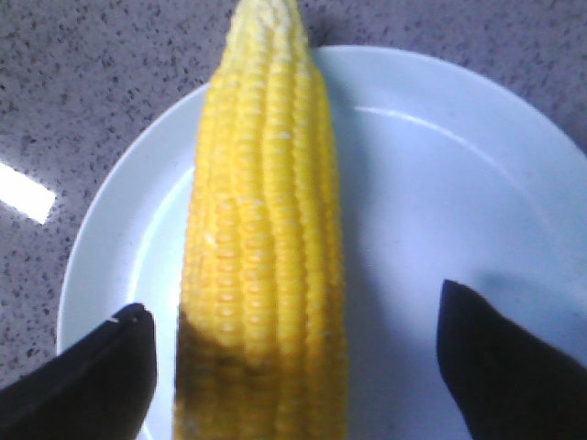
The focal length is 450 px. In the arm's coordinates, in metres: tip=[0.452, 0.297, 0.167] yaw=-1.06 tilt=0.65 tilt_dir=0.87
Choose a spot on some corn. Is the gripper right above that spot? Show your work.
Corn: pixel (261, 376)
Spot straight below the gripper: (302, 333)
Gap right in the picture ≈ -0.009 m
Gap up in the picture ≈ -0.010 m
Picture right, in the arm's axes = (cos(yaw), sin(yaw)) = (cos(-1.06), sin(-1.06)) = (0.489, -0.872)
Picture up, in the arm's axes = (-sin(yaw), cos(yaw)) = (0.872, 0.489)
Move = gap right * picture right + gap up * picture up = -0.009 * (0.489, -0.872) + (-0.010) * (0.872, 0.489) = (-0.013, 0.003) m
Goal = tip + move = (0.452, 0.297) + (-0.013, 0.003) = (0.439, 0.300) m
Distance to move = sqrt((-0.013)^2 + 0.003^2) = 0.013 m
Lined up (within 0.02 m)? 0.013 < 0.02, so yes
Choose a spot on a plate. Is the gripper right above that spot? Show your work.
Plate: pixel (465, 187)
Spot straight below the gripper: (302, 333)
Gap right in the picture ≈ 0.047 m
Gap up in the picture ≈ 0.045 m
Picture right, in the arm's axes = (cos(yaw), sin(yaw)) = (cos(-1.06), sin(-1.06)) = (0.489, -0.872)
Picture up, in the arm's axes = (-sin(yaw), cos(yaw)) = (0.872, 0.489)
Move = gap right * picture right + gap up * picture up = 0.047 * (0.489, -0.872) + 0.045 * (0.872, 0.489) = (0.062, -0.019) m
Goal = tip + move = (0.452, 0.297) + (0.062, -0.019) = (0.514, 0.278) m
Distance to move = sqrt(0.062^2 + (-0.019)^2) = 0.065 m
Lined up (within 0.02 m)? 0.065 >= 0.02, so no
